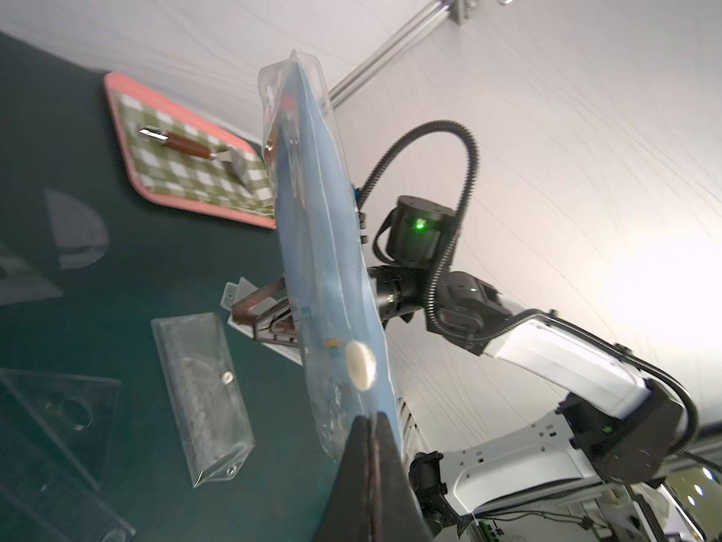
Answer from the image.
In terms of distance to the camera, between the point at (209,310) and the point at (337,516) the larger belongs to the point at (209,310).
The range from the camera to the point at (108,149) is 409 millimetres.
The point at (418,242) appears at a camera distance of 296 millimetres.
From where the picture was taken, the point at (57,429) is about 254 millimetres away.
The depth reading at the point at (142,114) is 466 millimetres.
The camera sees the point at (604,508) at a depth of 606 millimetres.
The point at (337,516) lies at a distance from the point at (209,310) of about 418 millimetres.
